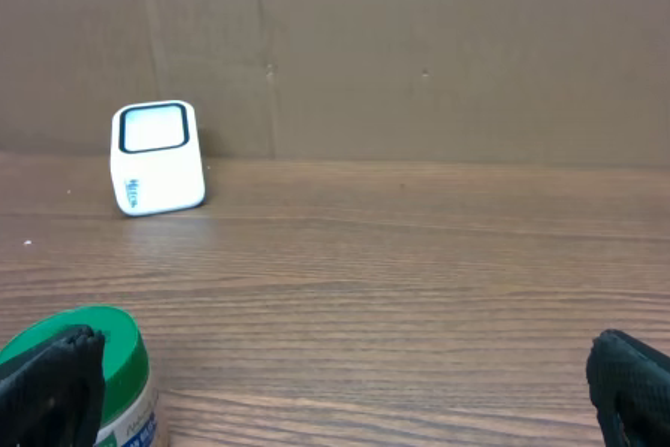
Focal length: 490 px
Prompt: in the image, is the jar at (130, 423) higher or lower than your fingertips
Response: In the image, the jar at (130, 423) appears lower than the fingertips.

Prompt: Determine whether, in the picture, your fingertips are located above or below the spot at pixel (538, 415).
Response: The fingertips appear above the spot at pixel (538, 415) in the picture.

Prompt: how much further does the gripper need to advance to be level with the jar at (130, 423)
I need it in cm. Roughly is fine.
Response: It's 9 cm.

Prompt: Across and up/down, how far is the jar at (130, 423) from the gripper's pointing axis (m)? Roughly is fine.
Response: The sideways and vertical offset from the gripper's axis to the jar at (130, 423) is 0.11 m to the left and 0.13 m down.

